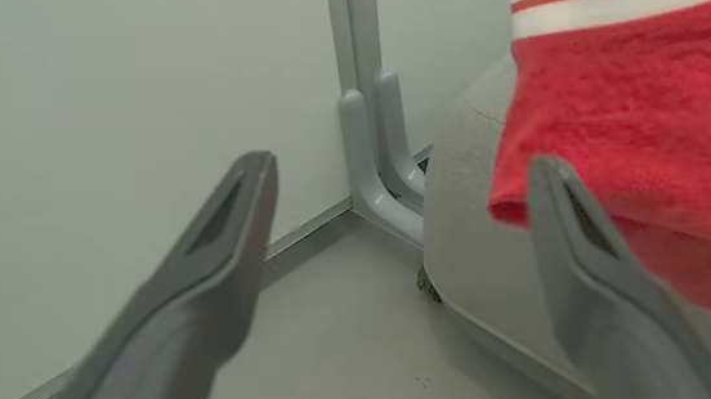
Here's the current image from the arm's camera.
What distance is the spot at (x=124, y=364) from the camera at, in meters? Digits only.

0.075

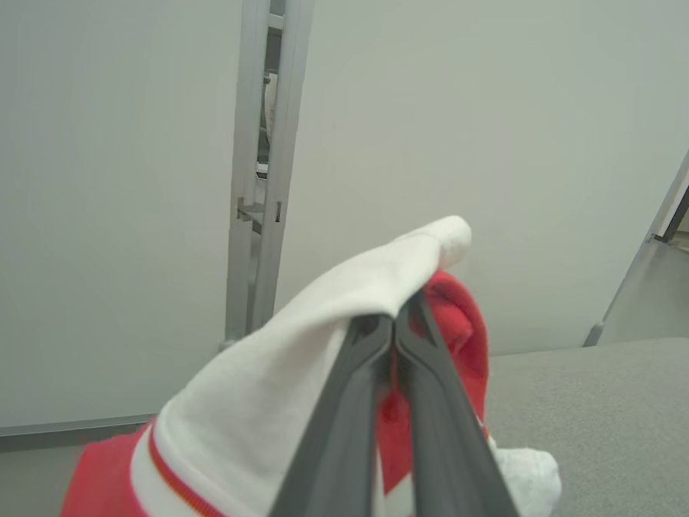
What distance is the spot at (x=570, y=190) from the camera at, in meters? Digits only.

0.757

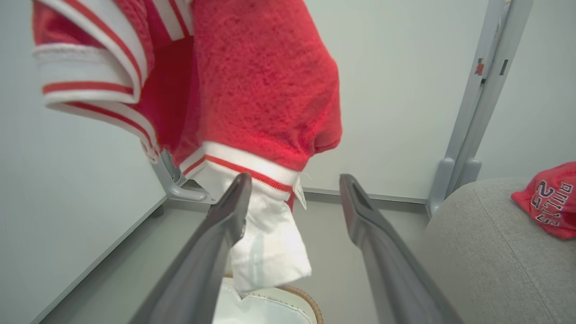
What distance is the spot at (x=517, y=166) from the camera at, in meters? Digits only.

0.618

